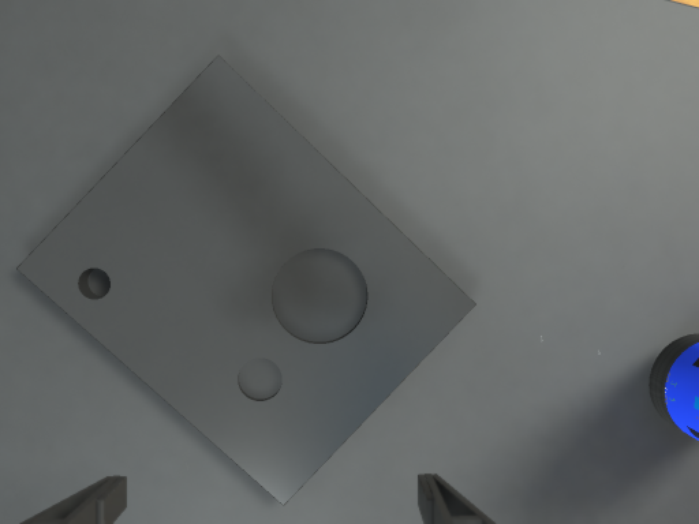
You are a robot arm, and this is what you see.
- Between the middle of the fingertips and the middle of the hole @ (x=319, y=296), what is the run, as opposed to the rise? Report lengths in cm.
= 3.5
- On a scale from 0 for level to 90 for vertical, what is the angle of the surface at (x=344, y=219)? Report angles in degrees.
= 0
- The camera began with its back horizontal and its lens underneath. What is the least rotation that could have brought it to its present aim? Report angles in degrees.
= 5
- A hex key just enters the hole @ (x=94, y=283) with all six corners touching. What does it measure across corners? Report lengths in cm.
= 1.6
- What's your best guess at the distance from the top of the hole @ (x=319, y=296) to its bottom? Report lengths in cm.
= 0.5
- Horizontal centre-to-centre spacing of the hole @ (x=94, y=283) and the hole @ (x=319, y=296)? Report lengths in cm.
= 11.7
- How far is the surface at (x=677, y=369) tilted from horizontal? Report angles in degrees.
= 90
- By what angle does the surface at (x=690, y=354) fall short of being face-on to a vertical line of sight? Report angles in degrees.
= 90
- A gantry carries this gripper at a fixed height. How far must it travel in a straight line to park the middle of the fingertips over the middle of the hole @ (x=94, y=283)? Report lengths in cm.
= 11.1
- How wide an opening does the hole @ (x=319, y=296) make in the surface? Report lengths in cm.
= 5.1
